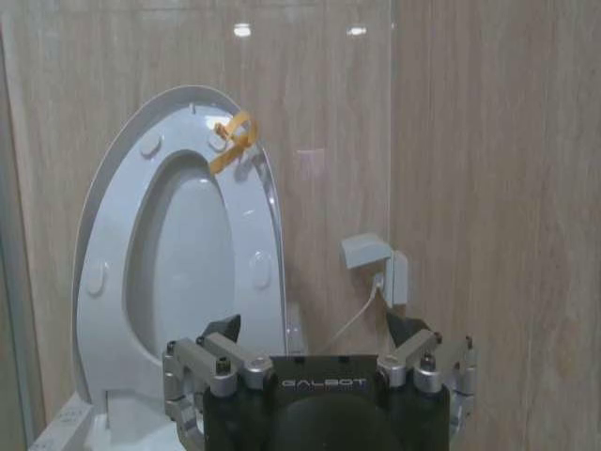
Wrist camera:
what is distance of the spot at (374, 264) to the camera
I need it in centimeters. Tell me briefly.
Measured from the camera, the spot at (374, 264) is 80.6 cm away.

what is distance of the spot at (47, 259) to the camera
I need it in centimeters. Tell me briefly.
Measured from the camera, the spot at (47, 259) is 87.5 cm away.

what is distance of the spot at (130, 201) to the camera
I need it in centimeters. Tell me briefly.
Measured from the camera, the spot at (130, 201) is 56.3 cm away.

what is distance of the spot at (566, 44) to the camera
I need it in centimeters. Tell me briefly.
Measured from the camera, the spot at (566, 44) is 31.2 cm away.

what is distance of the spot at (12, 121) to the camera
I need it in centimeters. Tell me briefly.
Measured from the camera, the spot at (12, 121) is 84.1 cm away.

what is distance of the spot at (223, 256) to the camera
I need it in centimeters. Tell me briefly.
Measured from the camera, the spot at (223, 256) is 59.6 cm away.

